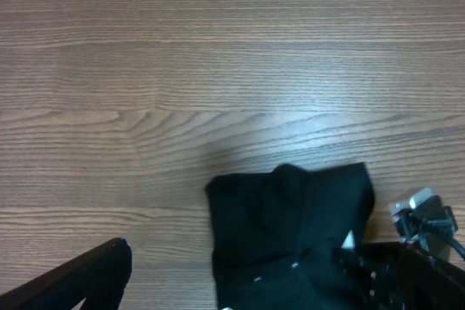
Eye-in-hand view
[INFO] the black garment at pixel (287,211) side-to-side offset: 26 mm right
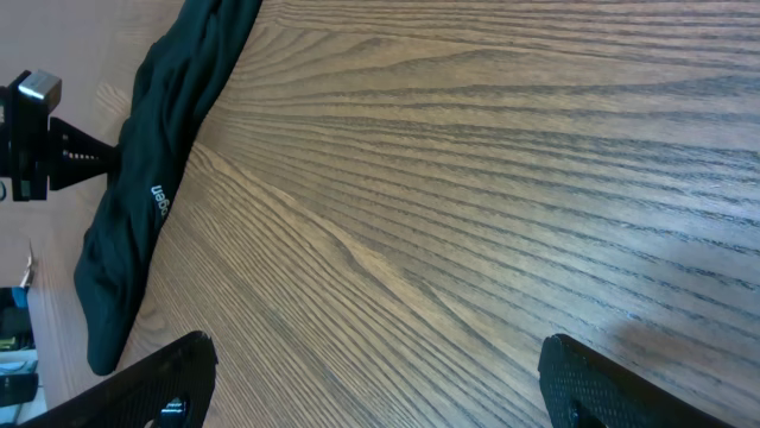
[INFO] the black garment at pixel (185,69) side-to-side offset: 192 mm left
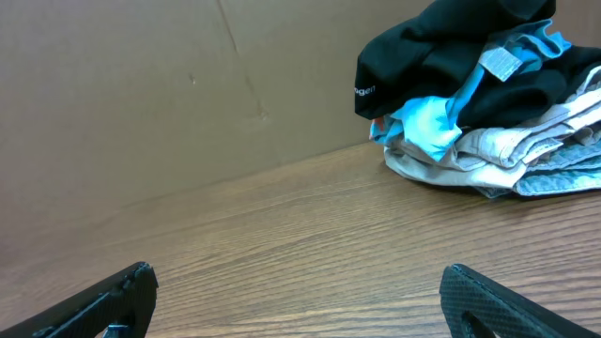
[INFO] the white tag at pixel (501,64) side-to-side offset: 233 mm right
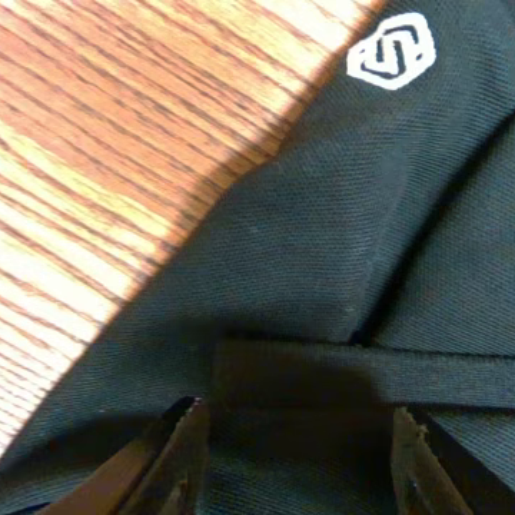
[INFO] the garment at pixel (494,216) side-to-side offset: 44 mm right
